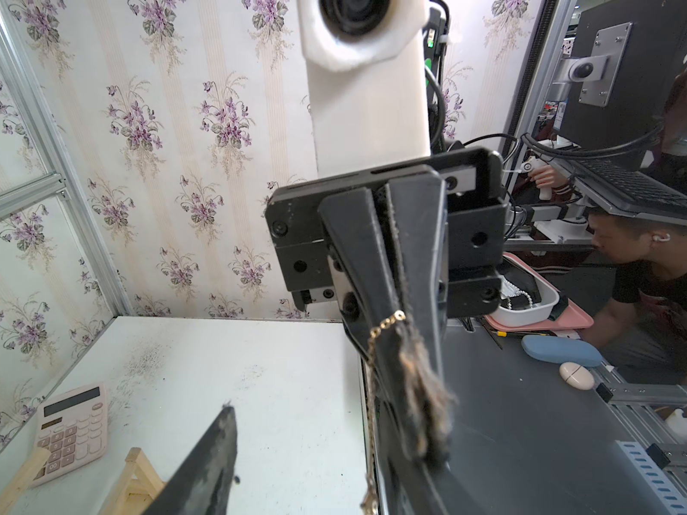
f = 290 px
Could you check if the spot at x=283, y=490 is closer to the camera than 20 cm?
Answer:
No.
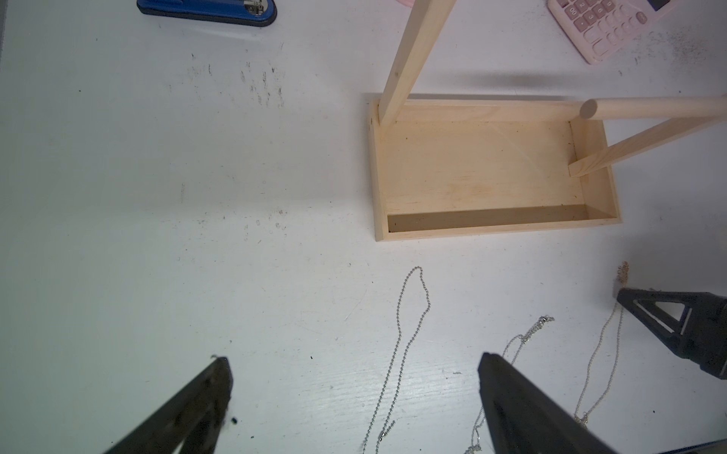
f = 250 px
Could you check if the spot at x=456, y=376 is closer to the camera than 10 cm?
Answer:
No.
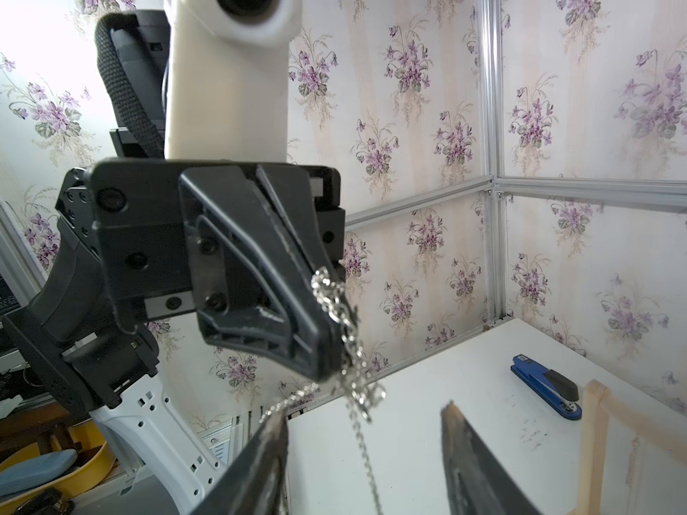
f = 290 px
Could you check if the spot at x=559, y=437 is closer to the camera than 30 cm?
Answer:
No.
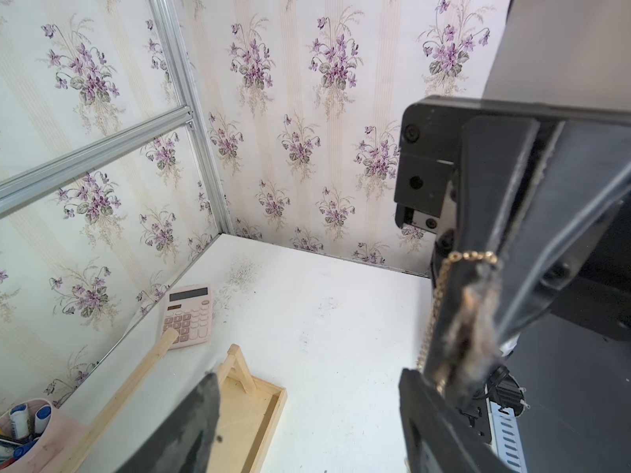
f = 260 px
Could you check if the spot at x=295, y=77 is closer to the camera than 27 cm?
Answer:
No.
